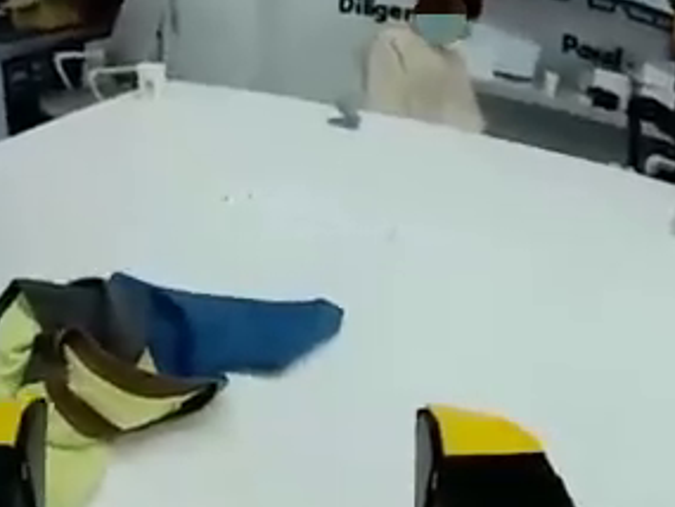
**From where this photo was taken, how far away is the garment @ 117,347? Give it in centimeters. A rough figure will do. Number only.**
34

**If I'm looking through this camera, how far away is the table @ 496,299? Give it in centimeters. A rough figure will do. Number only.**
57

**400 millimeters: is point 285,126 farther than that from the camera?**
Yes.

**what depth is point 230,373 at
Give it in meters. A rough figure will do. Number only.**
0.41

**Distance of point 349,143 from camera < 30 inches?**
No.

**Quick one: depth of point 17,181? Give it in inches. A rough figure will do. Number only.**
25

